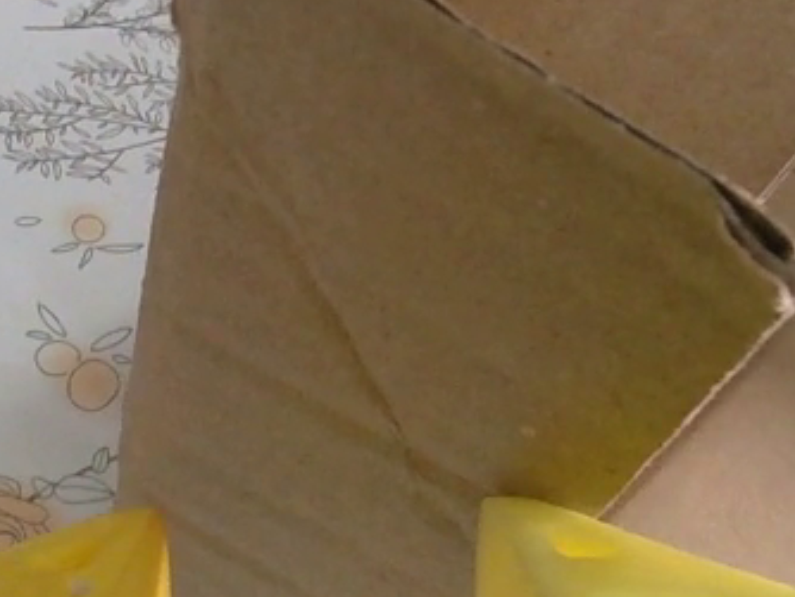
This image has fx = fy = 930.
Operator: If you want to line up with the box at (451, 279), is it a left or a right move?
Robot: Right
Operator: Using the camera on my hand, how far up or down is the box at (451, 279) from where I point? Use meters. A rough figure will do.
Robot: Up by 0.03 meters
